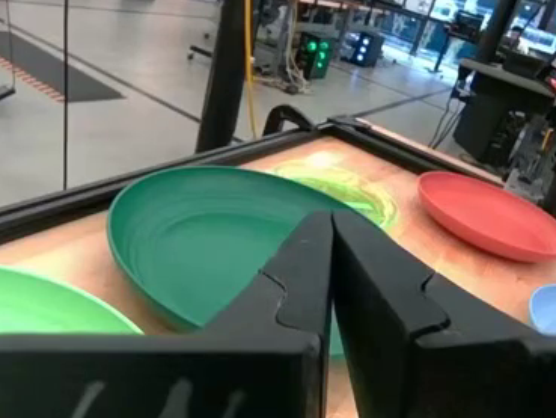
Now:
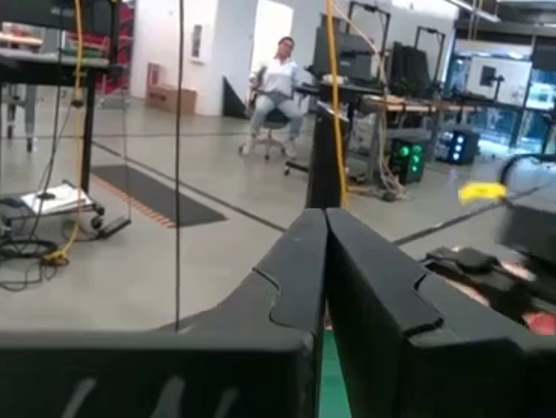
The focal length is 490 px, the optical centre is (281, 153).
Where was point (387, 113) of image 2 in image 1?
[299, 5]
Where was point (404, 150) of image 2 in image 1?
[312, 45]
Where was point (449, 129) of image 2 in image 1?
[357, 29]
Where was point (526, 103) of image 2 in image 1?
[430, 13]
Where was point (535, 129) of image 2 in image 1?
[435, 39]
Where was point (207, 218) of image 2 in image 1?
[102, 94]
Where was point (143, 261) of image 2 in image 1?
[29, 134]
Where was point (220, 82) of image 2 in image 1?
out of view
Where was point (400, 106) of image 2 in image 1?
out of view
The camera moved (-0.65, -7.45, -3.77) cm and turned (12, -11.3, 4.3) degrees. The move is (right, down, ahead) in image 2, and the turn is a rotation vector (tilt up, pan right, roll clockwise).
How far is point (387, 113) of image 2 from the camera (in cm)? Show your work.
In image 1: (299, 5)
Lens distortion: small
Without the rotation = (299, 5) rotated by (-12, 11.3, -4.3) degrees = (388, 105)
Disparity in y = 105 − 113 = -8 px, too small to triangulate
Depth ≈ 544.1 cm
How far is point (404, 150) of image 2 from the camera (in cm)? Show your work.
In image 1: (312, 45)
Lens distortion: small
Without the rotation = (312, 45) rotated by (-12, 11.3, -4.3) degrees = (405, 142)
Disparity in y = 142 − 150 = -8 px, too small to triangulate
Depth ≈ 534.1 cm
